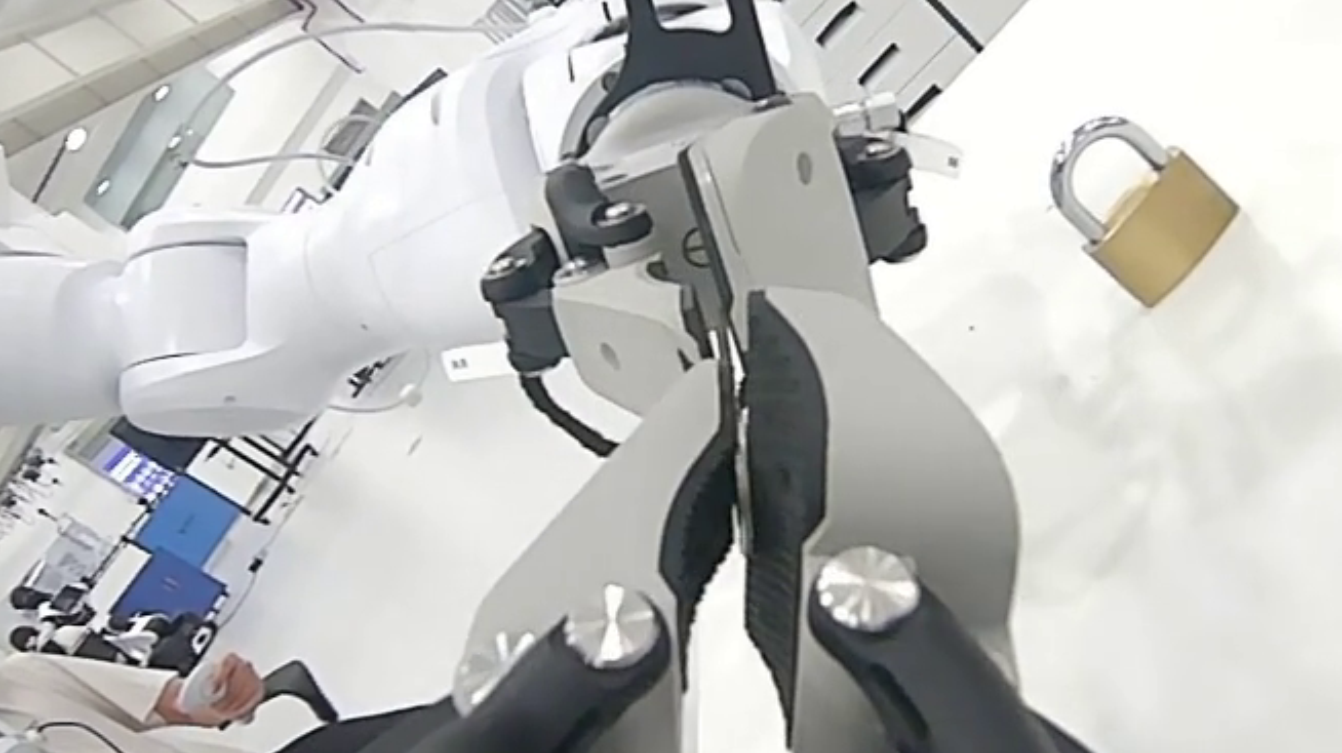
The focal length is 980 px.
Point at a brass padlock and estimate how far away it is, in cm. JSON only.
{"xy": [1156, 236], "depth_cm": 32.4}
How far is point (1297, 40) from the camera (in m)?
0.351
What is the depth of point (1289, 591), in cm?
23.4
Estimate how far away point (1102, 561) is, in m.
0.289
